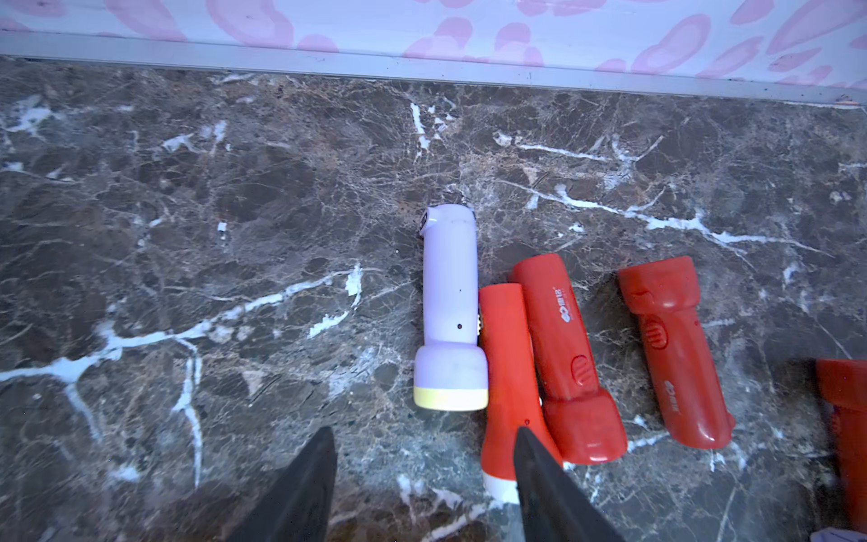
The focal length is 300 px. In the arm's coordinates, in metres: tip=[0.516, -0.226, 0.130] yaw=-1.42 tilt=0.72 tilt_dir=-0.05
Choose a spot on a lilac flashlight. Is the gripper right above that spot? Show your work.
Lilac flashlight: pixel (449, 358)
Going straight down, the gripper lands at: (395, 390)
Error right in the image ≈ 0.027 m
Error up in the image ≈ 0.020 m
Image right, in the arm's axes = (cos(yaw), sin(yaw)) = (cos(-1.42), sin(-1.42)) = (0.150, -0.989)
Image up, in the arm's axes = (-sin(yaw), cos(yaw)) = (0.989, 0.150)
Move = error right · image right + error up · image up = 0.027 · (0.150, -0.989) + 0.020 · (0.989, 0.150) = (0.024, -0.024) m
Target = tip + move = (0.516, -0.226) + (0.024, -0.024) = (0.540, -0.250) m
Distance to move = √(0.024² + (-0.024)²) = 0.034 m
Lined up (within 0.02 m)? 0.034 ≥ 0.02, so no
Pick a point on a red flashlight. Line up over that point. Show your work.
Red flashlight: pixel (582, 416)
Going straight down, the gripper lands at: (395, 390)
Error right in the image ≈ 0.108 m
Error up in the image ≈ -0.011 m
Image right, in the arm's axes = (cos(yaw), sin(yaw)) = (cos(-1.42), sin(-1.42)) = (0.150, -0.989)
Image up, in the arm's axes = (-sin(yaw), cos(yaw)) = (0.989, 0.150)
Move = error right · image right + error up · image up = 0.108 · (0.150, -0.989) + (-0.011) · (0.989, 0.150) = (0.005, -0.108) m
Target = tip + move = (0.516, -0.226) + (0.005, -0.108) = (0.521, -0.334) m
Distance to move = √(0.005² + (-0.108)²) = 0.108 m
Lined up before moving (within 0.02 m)? 0.108 ≥ 0.02, so no
